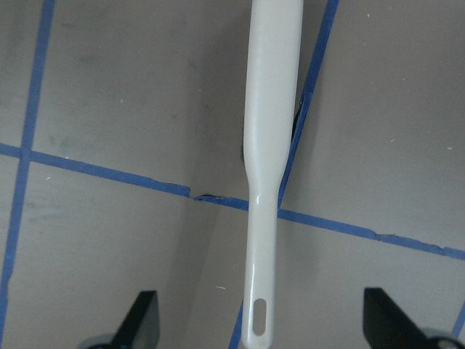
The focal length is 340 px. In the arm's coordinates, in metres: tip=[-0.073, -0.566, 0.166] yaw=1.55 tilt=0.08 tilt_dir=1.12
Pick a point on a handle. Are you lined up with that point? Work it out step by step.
Handle: at (277, 18)
Where the gripper would land: (234, 210)
Error right in the image ~ 0.027 m
Error up in the image ~ 0.154 m
Image right, in the arm's axes = (cos(yaw), sin(yaw)) = (cos(1.55), sin(1.55)) = (0.021, 1.000)
Image up, in the arm's axes = (-sin(yaw), cos(yaw)) = (-1.000, 0.021)
Move = error right * image right + error up * image up = 0.027 * (0.021, 1.000) + 0.154 * (-1.000, 0.021) = (-0.153, 0.030) m
Goal = tip + move = (-0.073, -0.566) + (-0.153, 0.030) = (-0.226, -0.536) m
Distance to move = sqrt((-0.153)**2 + 0.030**2) = 0.156 m
Lined up (within 0.02 m)? 0.156 >= 0.02, so no
